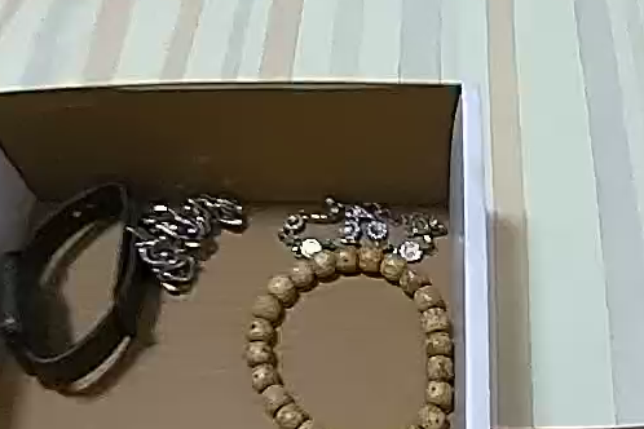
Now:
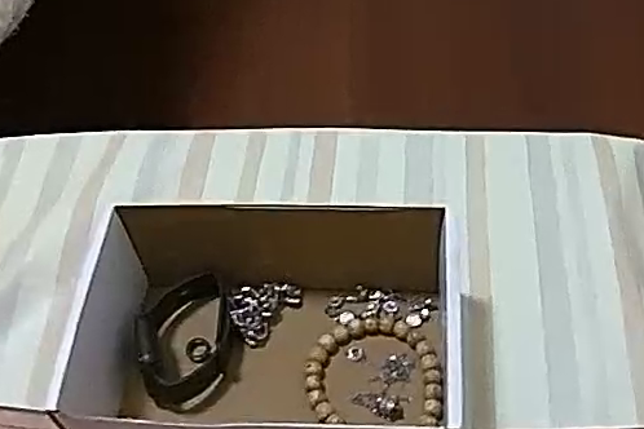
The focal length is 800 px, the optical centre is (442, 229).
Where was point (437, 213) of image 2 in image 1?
[449, 93]
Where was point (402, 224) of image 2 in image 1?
[397, 108]
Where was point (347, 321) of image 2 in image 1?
[311, 253]
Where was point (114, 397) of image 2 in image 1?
out of view
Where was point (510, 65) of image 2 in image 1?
out of view
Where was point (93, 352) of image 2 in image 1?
out of view
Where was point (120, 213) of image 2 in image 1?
out of view
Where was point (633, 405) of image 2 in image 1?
out of view
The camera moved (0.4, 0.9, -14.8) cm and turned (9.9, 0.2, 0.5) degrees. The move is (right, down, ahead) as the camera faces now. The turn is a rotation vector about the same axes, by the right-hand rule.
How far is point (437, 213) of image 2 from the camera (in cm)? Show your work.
Match in image 1: (449, 93)
Lens distortion: small
With the camera's turn undone = (449, 93) rotated by (-9.9, -0.2, -0.5) degrees = (446, 232)
Shift in y = 232 - 213 = 19 px
Pixels from centre = 232 - 229 = 3 px
Depth = (focal length * move down - pixels from centre * move ahead) / shift = (800 * 0.9 - 3 * (-14.8)) / 19 = (720 - (-44.4)) / 19 = 764.4 / 19 = 40.2 cm
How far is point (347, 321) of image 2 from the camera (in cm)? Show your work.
Match in image 1: (311, 253)
Lens distortion: small
With the camera's turn undone = (311, 253) rotated by (-9.9, -0.2, -0.5) degrees = (306, 395)
Shift in y = 395 - 321 = 74 px
Pixels from centre = 395 - 229 = 166 px
Depth = (focal length * move down - pixels from centre * move ahead) / shift = (800 * 0.9 - 166 * (-14.8)) / 74 = (720 - (-2456.8)) / 74 = 3176.8 / 74 = 42.9 cm
